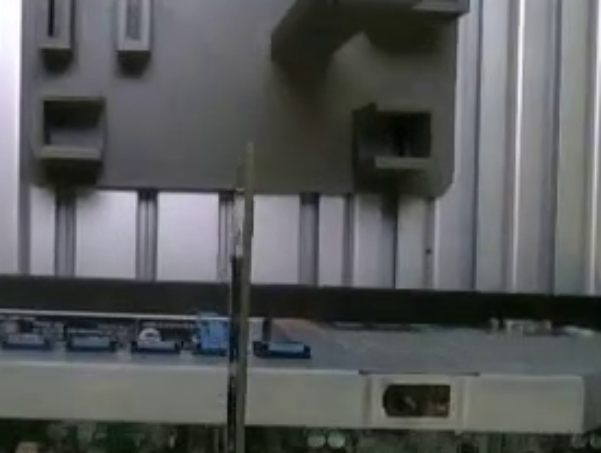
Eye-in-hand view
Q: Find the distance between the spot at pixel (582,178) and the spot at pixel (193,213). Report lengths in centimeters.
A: Roughly 19.3 centimeters.
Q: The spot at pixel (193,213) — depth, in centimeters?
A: Its depth is about 41.5 centimeters.
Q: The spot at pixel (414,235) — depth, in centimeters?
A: 43.5 centimeters from the camera.
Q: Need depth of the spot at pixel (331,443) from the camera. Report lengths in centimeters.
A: Roughly 39.8 centimeters from the viewpoint.
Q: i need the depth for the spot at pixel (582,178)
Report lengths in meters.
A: The depth is 0.451 meters.
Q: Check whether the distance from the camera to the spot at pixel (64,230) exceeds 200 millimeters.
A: Yes.
